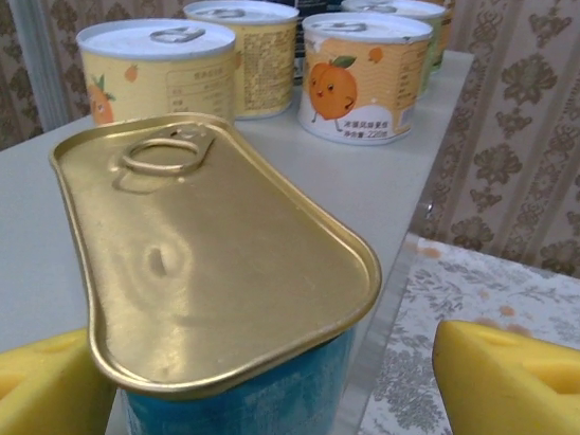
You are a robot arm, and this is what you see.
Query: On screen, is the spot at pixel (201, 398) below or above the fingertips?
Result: below
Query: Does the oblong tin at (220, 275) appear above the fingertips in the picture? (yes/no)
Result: yes
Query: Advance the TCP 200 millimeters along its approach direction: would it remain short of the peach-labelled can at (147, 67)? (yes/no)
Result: no
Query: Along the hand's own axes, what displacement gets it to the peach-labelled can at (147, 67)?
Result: left 55 millimeters; up 43 millimeters; forward 116 millimeters
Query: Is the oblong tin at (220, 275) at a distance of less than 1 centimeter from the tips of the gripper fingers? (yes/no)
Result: no
